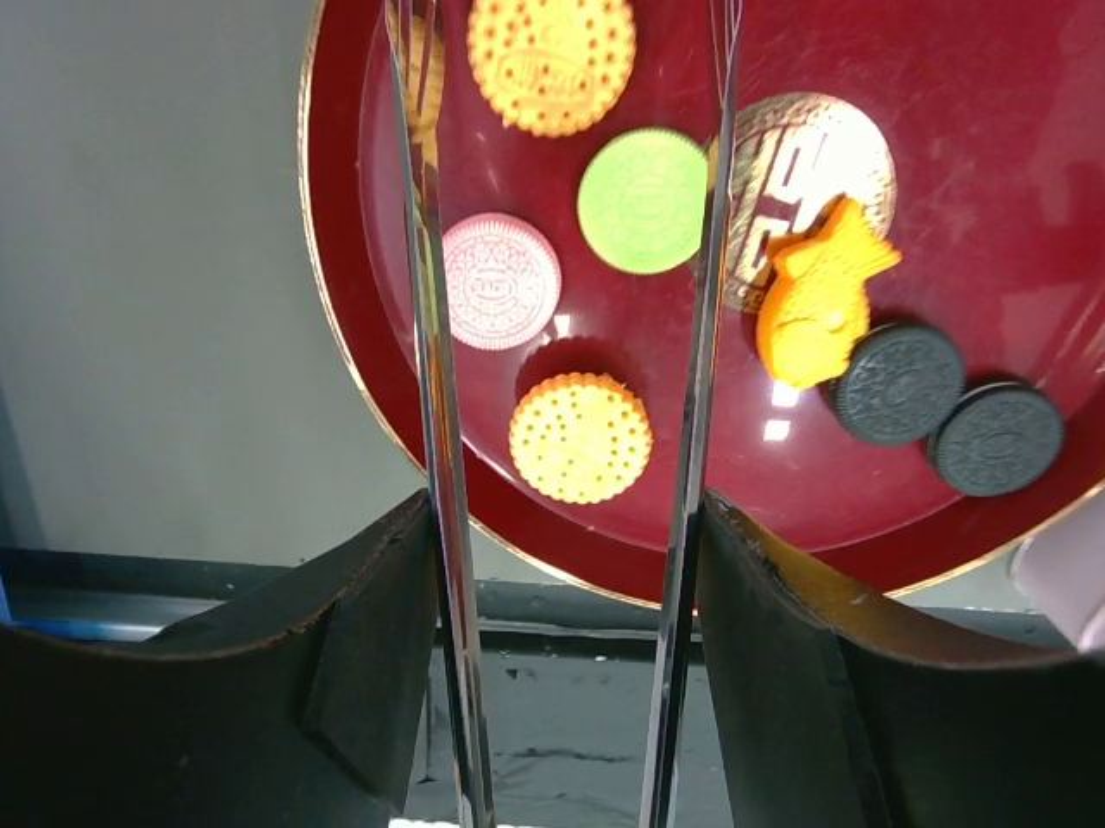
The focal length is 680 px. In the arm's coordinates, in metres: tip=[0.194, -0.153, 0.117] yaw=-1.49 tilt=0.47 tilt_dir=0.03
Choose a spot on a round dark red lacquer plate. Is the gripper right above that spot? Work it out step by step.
Round dark red lacquer plate: pixel (960, 121)
Where the gripper would land: (561, 379)
Error right in the image ~ 0.128 m
Error up in the image ~ 0.078 m
Image right, in the arm's axes = (cos(yaw), sin(yaw)) = (cos(-1.49), sin(-1.49)) = (0.081, -0.997)
Image up, in the arm's axes = (-sin(yaw), cos(yaw)) = (0.997, 0.081)
Move = error right * image right + error up * image up = 0.128 * (0.081, -0.997) + 0.078 * (0.997, 0.081) = (0.088, -0.121) m
New position = tip + move = (0.194, -0.153) + (0.088, -0.121) = (0.282, -0.274) m
Distance to move = sqrt(0.088**2 + (-0.121)**2) = 0.150 m
Lined up (within 0.02 m)? 0.150 >= 0.02, so no
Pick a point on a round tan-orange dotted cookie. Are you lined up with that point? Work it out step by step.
Round tan-orange dotted cookie: pixel (580, 432)
Where the gripper would land: (561, 379)
Error right in the image ~ 0.007 m
Error up in the image ~ -0.019 m
Image right, in the arm's axes = (cos(yaw), sin(yaw)) = (cos(-1.49), sin(-1.49)) = (0.081, -0.997)
Image up, in the arm's axes = (-sin(yaw), cos(yaw)) = (0.997, 0.081)
Move = error right * image right + error up * image up = 0.007 * (0.081, -0.997) + (-0.019) * (0.997, 0.081) = (-0.018, -0.009) m
New position = tip + move = (0.194, -0.153) + (-0.018, -0.009) = (0.176, -0.162) m
Distance to move = sqrt((-0.018)**2 + (-0.009)**2) = 0.02012 m
Lined up (within 0.02 m)? 0.02012 >= 0.02, so no
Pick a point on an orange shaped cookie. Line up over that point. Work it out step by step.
Orange shaped cookie: pixel (815, 314)
Where the gripper would land: (561, 379)
Error right in the image ~ 0.083 m
Error up in the image ~ 0.020 m
Image right, in the arm's axes = (cos(yaw), sin(yaw)) = (cos(-1.49), sin(-1.49)) = (0.081, -0.997)
Image up, in the arm's axes = (-sin(yaw), cos(yaw)) = (0.997, 0.081)
Move = error right * image right + error up * image up = 0.083 * (0.081, -0.997) + 0.020 * (0.997, 0.081) = (0.027, -0.081) m
New position = tip + move = (0.194, -0.153) + (0.027, -0.081) = (0.221, -0.234) m
Distance to move = sqrt(0.027**2 + (-0.081)**2) = 0.085 m
Already lined up (within 0.02 m)? 0.085 >= 0.02, so no
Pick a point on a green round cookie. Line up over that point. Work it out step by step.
Green round cookie: pixel (643, 188)
Where the gripper would land: (561, 379)
Error right in the image ~ 0.027 m
Error up in the image ~ 0.059 m
Image right, in the arm's axes = (cos(yaw), sin(yaw)) = (cos(-1.49), sin(-1.49)) = (0.081, -0.997)
Image up, in the arm's axes = (-sin(yaw), cos(yaw)) = (0.997, 0.081)
Move = error right * image right + error up * image up = 0.027 * (0.081, -0.997) + 0.059 * (0.997, 0.081) = (0.061, -0.022) m
New position = tip + move = (0.194, -0.153) + (0.061, -0.022) = (0.255, -0.175) m
Distance to move = sqrt(0.061**2 + (-0.022)**2) = 0.065 m
Already lined up (within 0.02 m)? 0.065 >= 0.02, so no
